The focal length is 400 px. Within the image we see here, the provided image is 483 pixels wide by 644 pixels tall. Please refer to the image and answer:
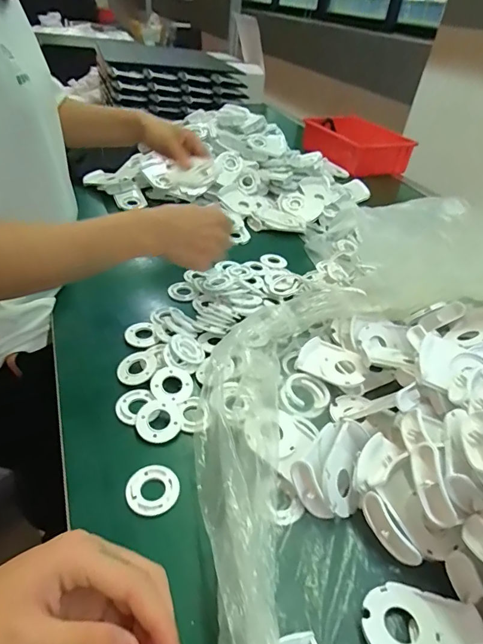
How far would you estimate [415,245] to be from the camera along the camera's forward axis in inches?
19.52

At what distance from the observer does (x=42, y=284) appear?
1.297 ft

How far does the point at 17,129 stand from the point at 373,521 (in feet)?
1.761

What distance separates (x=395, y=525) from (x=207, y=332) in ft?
0.958

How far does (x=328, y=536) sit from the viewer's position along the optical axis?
0.337 meters

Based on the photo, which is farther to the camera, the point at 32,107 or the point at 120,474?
the point at 32,107

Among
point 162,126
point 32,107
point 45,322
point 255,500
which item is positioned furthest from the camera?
point 162,126

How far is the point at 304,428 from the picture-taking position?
1.369 ft

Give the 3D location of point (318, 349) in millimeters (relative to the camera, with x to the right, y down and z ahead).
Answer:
(95, 34, 500)

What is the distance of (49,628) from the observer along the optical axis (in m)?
0.195

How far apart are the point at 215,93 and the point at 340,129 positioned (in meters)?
0.416

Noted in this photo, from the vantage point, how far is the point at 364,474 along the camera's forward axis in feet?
1.118

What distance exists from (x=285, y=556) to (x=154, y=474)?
0.427 feet

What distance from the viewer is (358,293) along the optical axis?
0.520 meters

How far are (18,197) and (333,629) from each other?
0.625 m

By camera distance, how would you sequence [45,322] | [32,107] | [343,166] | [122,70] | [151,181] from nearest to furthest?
[32,107]
[45,322]
[151,181]
[122,70]
[343,166]

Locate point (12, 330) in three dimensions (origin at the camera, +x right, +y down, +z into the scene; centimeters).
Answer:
(-26.9, 1.0, 47.2)

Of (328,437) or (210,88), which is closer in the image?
(328,437)

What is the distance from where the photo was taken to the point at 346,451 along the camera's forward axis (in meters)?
0.361

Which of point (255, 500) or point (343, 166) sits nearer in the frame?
point (255, 500)

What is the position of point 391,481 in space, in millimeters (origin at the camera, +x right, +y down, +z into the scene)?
(125, 133, 336)

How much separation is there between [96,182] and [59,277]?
0.543 meters

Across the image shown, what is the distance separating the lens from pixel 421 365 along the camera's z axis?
0.391 meters
